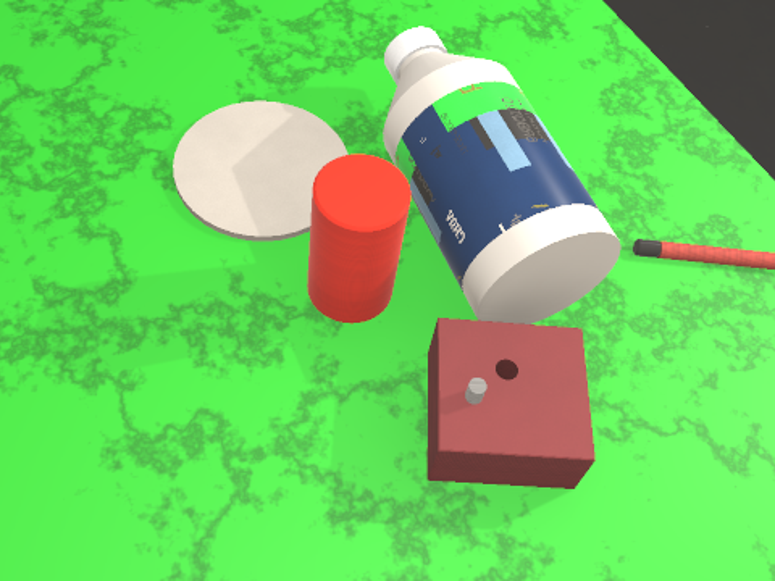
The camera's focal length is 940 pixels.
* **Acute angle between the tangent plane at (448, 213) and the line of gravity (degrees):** 21 degrees
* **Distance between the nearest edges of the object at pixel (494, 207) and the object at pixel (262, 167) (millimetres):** 22 millimetres
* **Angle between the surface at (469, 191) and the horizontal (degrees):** 45 degrees
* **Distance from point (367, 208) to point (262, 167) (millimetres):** 112 millimetres
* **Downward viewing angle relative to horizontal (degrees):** 57 degrees
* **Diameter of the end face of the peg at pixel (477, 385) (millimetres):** 7 millimetres
